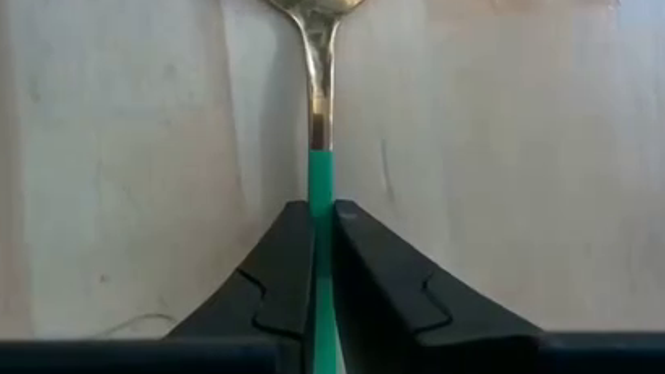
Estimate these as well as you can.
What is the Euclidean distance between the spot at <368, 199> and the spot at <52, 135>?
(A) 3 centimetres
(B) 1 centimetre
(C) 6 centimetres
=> (C) 6 centimetres
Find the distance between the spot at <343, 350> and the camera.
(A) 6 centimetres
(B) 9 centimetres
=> (B) 9 centimetres
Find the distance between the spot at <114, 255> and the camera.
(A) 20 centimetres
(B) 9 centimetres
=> (B) 9 centimetres
